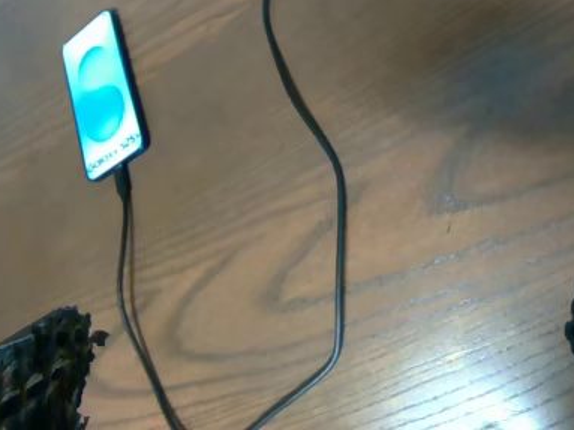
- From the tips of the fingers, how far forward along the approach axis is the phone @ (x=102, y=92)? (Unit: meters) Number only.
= 0.360
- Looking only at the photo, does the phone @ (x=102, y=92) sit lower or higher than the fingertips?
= higher
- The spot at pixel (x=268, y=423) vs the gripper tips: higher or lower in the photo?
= lower
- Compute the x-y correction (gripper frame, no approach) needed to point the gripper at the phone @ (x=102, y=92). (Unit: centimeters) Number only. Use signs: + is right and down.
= [-19.5, 6.0]
